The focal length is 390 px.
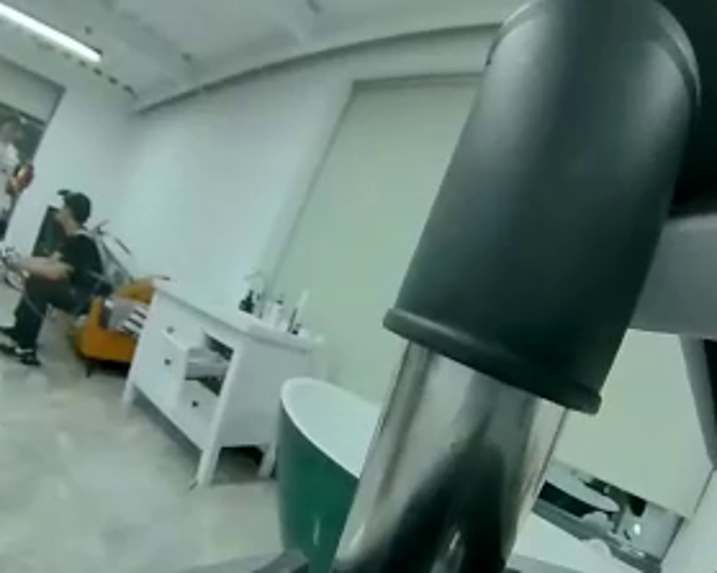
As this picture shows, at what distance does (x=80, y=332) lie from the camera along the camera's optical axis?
98.11 inches

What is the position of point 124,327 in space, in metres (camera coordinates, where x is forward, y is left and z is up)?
(2.475, 1.616, -0.236)

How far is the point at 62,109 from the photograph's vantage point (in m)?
4.071

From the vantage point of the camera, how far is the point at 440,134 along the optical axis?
221.8 centimetres

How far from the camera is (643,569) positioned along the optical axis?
3.372ft

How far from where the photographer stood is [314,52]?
2787 millimetres

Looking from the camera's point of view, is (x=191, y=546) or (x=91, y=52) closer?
(x=191, y=546)

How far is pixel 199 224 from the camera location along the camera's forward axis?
3.093m

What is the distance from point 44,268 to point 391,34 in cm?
265.0

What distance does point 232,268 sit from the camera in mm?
2654

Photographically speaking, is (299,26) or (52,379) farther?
(299,26)

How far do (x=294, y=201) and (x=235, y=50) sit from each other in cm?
199.7

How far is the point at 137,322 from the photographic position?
2.525 metres

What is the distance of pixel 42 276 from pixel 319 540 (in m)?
2.502

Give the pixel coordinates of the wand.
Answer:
(425, 481)

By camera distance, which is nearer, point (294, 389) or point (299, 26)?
point (294, 389)

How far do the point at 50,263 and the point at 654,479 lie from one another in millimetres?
3541

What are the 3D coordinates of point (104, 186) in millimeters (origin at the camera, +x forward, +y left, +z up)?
(4618, 3256, 1391)
